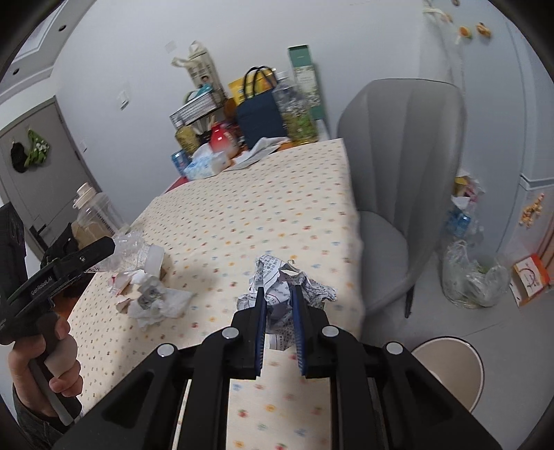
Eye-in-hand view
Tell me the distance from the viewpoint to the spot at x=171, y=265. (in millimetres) Estimated at 345 mm.
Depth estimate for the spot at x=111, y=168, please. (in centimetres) I'd estimate 123.4 cm.
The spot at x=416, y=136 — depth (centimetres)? 41.3 cm, roughly.
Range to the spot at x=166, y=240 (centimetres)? 42.9 cm, roughly.
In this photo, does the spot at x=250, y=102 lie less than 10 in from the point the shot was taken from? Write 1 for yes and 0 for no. 0
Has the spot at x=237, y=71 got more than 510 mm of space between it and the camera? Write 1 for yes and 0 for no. 1
